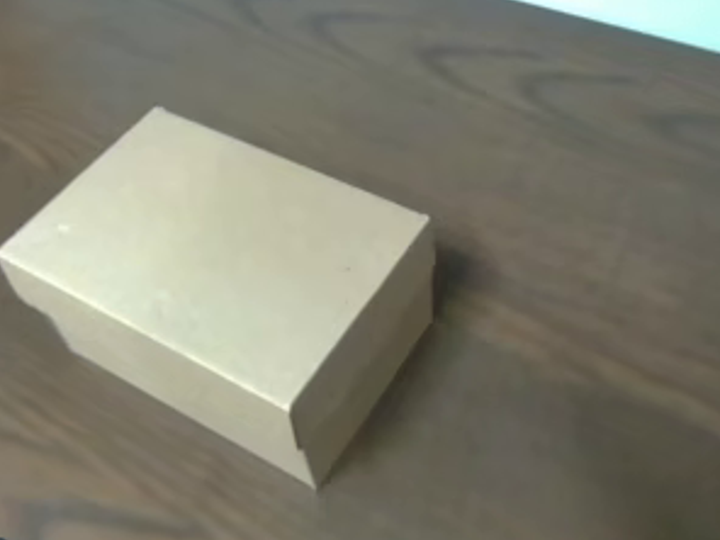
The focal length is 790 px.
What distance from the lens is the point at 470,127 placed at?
0.610 meters

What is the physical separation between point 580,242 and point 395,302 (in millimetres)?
177

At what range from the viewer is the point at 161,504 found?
44.3 cm

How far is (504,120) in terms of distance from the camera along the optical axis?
2.010ft

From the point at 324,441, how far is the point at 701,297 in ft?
0.859

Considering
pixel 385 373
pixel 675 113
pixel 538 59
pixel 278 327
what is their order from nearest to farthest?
pixel 278 327
pixel 385 373
pixel 675 113
pixel 538 59

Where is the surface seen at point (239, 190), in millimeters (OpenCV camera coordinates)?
(-66, -43, 444)

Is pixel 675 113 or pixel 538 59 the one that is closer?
pixel 675 113

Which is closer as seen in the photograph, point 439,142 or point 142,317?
point 142,317

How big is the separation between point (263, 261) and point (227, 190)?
58 mm

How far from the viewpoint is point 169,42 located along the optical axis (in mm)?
708

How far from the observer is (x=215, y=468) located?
1.488 feet

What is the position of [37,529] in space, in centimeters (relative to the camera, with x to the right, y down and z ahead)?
(-17.9, 14.4, 44.0)

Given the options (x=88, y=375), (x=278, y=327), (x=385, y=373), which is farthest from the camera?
(x=88, y=375)

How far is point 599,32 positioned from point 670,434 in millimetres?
375

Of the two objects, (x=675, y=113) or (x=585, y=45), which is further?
(x=585, y=45)

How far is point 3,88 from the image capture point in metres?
0.687

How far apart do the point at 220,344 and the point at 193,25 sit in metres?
0.431

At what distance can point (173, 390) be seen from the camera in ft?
1.458

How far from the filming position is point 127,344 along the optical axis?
0.422 meters

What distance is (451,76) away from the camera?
649mm

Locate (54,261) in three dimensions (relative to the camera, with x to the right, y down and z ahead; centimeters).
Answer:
(-16.0, -0.4, 42.3)

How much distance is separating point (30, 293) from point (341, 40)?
0.363 meters
